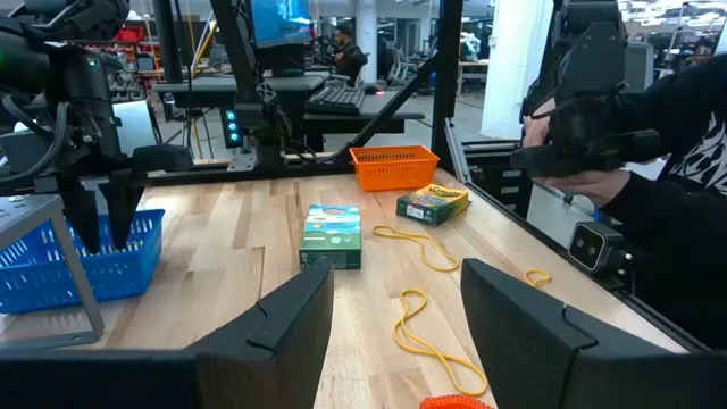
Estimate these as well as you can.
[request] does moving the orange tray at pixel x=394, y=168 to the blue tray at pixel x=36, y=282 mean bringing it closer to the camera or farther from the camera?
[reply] closer
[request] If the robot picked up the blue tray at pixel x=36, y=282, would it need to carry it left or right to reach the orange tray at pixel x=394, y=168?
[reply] right
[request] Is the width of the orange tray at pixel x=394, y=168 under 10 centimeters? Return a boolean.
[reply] False
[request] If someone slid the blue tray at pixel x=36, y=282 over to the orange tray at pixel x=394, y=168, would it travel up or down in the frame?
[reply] up
